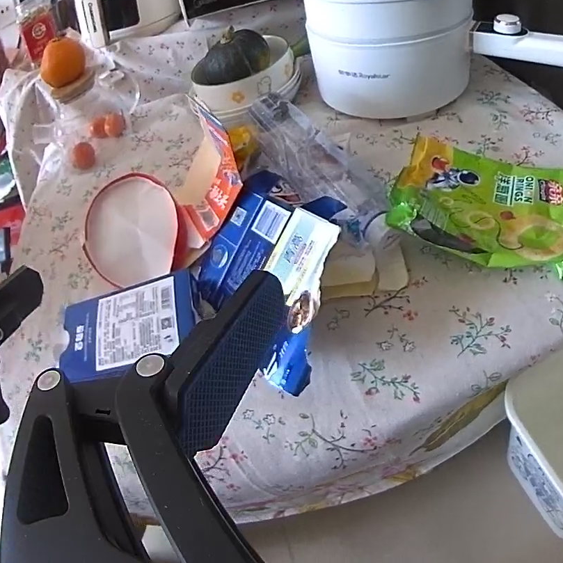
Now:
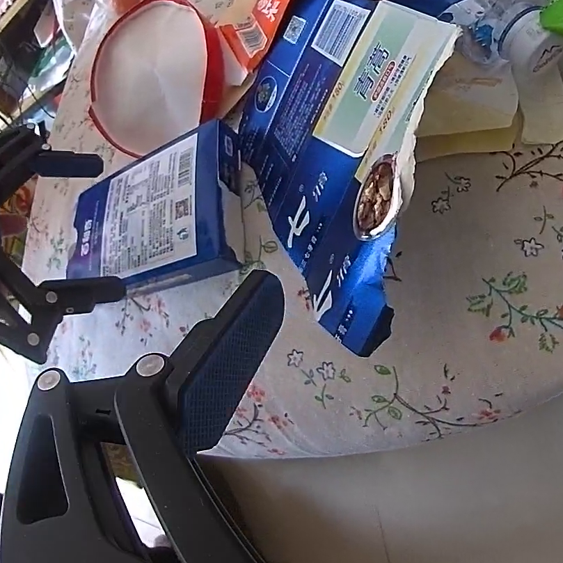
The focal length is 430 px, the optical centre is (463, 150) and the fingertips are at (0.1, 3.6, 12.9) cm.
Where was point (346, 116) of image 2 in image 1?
[279, 272]
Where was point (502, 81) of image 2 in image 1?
[366, 254]
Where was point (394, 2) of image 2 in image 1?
[304, 209]
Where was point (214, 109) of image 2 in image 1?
[180, 262]
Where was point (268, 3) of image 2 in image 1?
[218, 195]
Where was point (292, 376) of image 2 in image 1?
[247, 425]
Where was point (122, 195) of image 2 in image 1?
[113, 311]
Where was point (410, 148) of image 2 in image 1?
[317, 287]
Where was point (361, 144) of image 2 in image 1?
[289, 287]
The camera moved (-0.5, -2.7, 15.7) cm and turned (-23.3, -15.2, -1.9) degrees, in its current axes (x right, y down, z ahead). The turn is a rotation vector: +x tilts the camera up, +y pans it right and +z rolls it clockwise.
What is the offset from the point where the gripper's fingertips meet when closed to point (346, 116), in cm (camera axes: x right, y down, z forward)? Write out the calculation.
In image 1: (279, 272)
Lens distortion: too large to triangulate
Depth by eye ≈ 18.2 cm
Right of the camera ≈ -5.1 cm
Down from the camera ≈ -1.5 cm
Offset = (right, down, depth) - fingertips = (-5.1, -1.5, 18.2) - (0.1, 3.6, 12.9) = (-5.2, -5.1, 5.3) cm
Between the fingers? no
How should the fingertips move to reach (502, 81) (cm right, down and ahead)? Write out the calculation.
In image 1: (366, 254)
Lens distortion: too large to triangulate
Depth by eye ≈ 21.5 cm
Right of the camera = (x - centre x) · depth / focal length = (502 - 463) · 21.5 / 430 = 1.9 cm
Down from the camera = (y - centre y) · depth / focal length = (81 - 150) · 21.5 / 430 = -3.5 cm
Offset = (right, down, depth) - fingertips = (1.9, -3.5, 21.5) - (0.1, 3.6, 12.9) = (1.8, -7.1, 8.6) cm
Between the fingers? no
